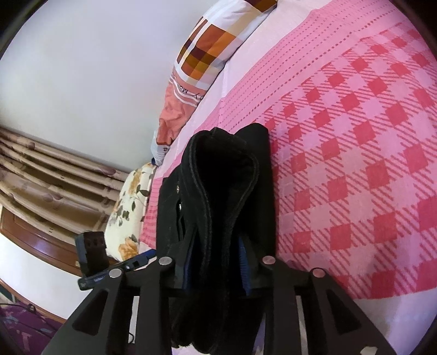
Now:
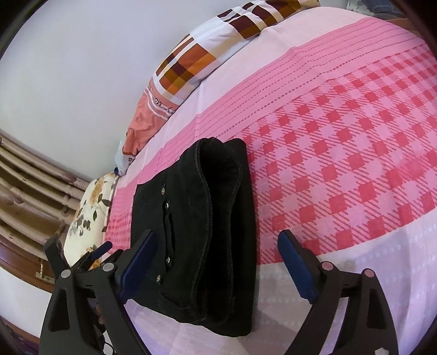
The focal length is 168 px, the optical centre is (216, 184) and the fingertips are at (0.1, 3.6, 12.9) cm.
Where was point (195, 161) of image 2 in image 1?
[190, 164]
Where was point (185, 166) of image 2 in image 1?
[185, 168]
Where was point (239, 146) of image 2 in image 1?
[258, 133]
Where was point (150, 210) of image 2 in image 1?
[168, 208]
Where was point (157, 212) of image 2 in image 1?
[173, 212]
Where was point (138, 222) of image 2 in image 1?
[160, 219]
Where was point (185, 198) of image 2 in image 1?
[190, 203]
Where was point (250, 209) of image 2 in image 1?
[268, 221]
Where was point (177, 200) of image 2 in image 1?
[187, 201]
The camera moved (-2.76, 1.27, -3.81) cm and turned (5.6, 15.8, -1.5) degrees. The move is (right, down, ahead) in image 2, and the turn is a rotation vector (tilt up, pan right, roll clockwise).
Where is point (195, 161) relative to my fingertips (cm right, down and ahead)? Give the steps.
Match in image 1: (190, 164)
Lens distortion: small
Without the rotation = (190, 164) rotated by (-5.6, -15.8, 1.5) degrees = (140, 178)
Shift in x = 140 - 195 = -55 px
Pixels from centre = 140 - 216 = -76 px
Depth = (focal length × move right - pixels from centre × move ahead) / shift = (168 × (-2.76) - (-76) × (-3.81)) / (-55) = (-463.68 - 289.56) / (-55) = -753.24 / (-55) = 13.7 cm
Right of the camera = (x - centre x) × depth / focal length = (195 - 216) × 13.7 / 168 = -1.7 cm
Down from the camera = (y - centre y) × depth / focal length = (161 - 184) × 13.7 / 168 = -1.9 cm
Offset = (right, down, depth) - fingertips = (-1.7, -1.9, 13.7) - (0.1, 3.6, 12.9) = (-1.8, -5.5, 0.8) cm
Would closing now pinch that exact spot? no
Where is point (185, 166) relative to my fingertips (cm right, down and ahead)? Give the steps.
Match in image 1: (185, 168)
Lens distortion: small
Without the rotation = (185, 168) rotated by (-5.6, -15.8, 1.5) degrees = (134, 182)
Shift in x = 134 - 185 = -51 px
Pixels from centre = 134 - 216 = -82 px
Depth = (focal length × move right - pixels from centre × move ahead) / shift = (168 × (-2.76) - (-82) × (-3.81)) / (-51) = (-463.68 - 312.42) / (-51) = -776.1 / (-51) = 15.2 cm
Right of the camera = (x - centre x) × depth / focal length = (185 - 216) × 15.2 / 168 = -2.8 cm
Down from the camera = (y - centre y) × depth / focal length = (166 - 184) × 15.2 / 168 = -1.6 cm
Offset = (right, down, depth) - fingertips = (-2.8, -1.6, 15.2) - (0.1, 3.6, 12.9) = (-2.9, -5.2, 2.3) cm
Would closing now pinch that exact spot? no
